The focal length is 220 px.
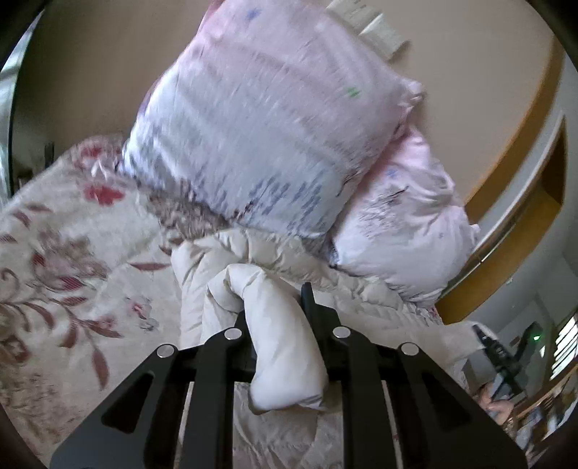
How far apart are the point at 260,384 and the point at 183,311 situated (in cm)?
15.1

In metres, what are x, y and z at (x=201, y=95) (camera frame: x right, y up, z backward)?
(-0.116, 0.184, -0.239)

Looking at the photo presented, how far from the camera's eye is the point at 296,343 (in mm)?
70

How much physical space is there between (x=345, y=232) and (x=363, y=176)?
0.366ft

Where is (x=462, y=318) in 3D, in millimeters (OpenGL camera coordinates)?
(1353, -663, -1224)

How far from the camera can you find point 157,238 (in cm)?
24.3

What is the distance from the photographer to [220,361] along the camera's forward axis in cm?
6.4

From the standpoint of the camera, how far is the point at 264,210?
13.27 inches

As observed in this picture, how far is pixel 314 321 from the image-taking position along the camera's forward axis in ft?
0.300

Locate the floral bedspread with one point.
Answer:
(65, 252)

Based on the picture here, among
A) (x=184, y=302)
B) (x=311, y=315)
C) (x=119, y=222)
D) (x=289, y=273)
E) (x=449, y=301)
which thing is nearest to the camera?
(x=311, y=315)

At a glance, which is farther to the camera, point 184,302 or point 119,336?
point 184,302

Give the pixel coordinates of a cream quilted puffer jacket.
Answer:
(361, 295)

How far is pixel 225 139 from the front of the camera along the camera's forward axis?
0.901ft

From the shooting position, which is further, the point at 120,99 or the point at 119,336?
the point at 120,99

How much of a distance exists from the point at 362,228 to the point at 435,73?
43.1 centimetres

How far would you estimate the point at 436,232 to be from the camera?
1.466 ft

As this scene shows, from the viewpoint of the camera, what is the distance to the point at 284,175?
317 mm

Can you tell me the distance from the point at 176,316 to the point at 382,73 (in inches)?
18.35
